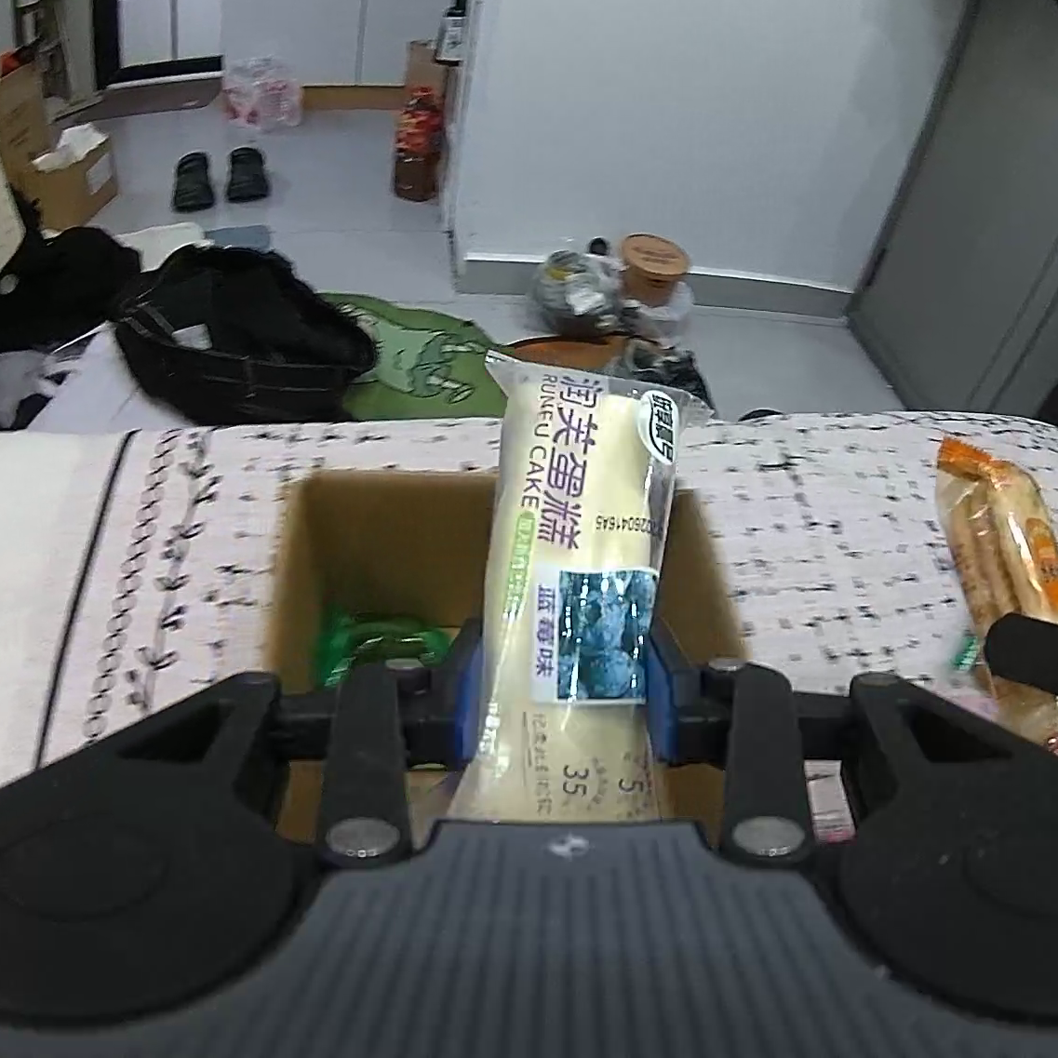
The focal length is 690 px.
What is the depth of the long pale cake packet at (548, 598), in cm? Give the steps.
Real span: about 3.5 cm
Endpoints: (485, 591), (653, 612)
Apparent span = sqrt((653 - 485)^2 + (612 - 591)^2) = 169 px
Distance from the camera = focal length * real span / apparent span = 690 * 3.5 / 169 = 14.3 cm
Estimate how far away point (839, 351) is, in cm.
147.4
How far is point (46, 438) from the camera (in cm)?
34.1
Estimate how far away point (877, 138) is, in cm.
124.0
